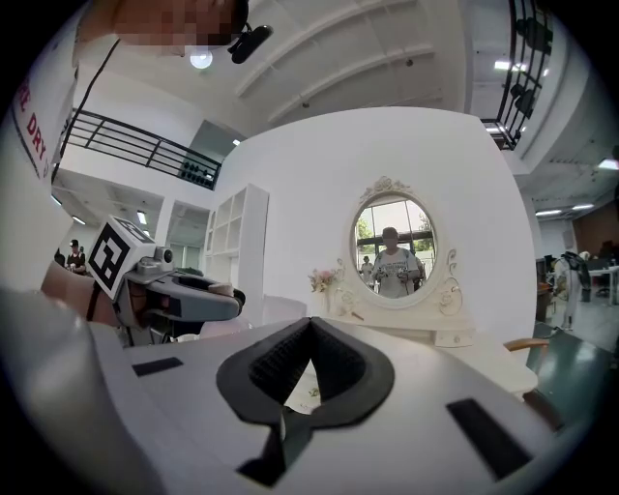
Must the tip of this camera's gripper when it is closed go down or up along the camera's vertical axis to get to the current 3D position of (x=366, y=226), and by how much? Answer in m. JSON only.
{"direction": "up", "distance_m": 0.165}

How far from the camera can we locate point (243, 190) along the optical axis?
4.272 ft

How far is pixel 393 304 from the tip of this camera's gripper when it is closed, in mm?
729

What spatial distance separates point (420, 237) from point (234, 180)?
2624 mm

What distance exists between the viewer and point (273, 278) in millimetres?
1201

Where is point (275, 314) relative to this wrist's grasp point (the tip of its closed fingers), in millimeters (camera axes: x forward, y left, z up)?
(985, 282, -502)

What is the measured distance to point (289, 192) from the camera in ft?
4.133

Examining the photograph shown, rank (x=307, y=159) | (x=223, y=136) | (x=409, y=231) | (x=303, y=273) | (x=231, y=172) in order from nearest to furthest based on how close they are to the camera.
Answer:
(x=409, y=231) < (x=303, y=273) < (x=307, y=159) < (x=231, y=172) < (x=223, y=136)

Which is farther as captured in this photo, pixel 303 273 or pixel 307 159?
pixel 307 159

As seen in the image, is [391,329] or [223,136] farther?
[223,136]

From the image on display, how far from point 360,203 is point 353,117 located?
882 mm

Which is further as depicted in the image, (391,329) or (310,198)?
(310,198)

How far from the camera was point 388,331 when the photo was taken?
23.91 inches

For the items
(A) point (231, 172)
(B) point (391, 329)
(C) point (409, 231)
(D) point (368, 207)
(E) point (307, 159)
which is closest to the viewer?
(B) point (391, 329)

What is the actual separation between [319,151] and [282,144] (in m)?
0.678

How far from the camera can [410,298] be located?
24.12 inches

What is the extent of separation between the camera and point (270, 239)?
1.314 metres

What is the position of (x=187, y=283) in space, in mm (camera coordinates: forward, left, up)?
(169, 177, -55)

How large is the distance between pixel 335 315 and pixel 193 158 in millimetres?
4538

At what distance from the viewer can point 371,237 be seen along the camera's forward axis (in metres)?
0.803

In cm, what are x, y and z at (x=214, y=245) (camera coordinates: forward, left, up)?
(152.0, 112.7, 0.6)

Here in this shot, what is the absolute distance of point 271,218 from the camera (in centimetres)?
135.5

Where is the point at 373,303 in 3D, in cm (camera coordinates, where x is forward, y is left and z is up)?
(70.9, -33.1, -30.4)

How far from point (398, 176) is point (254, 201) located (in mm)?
1199

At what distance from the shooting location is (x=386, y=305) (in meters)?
0.667

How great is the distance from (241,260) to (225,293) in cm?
110.0

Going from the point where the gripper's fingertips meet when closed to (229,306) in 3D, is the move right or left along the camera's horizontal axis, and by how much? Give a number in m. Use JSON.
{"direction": "left", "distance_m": 0.078}
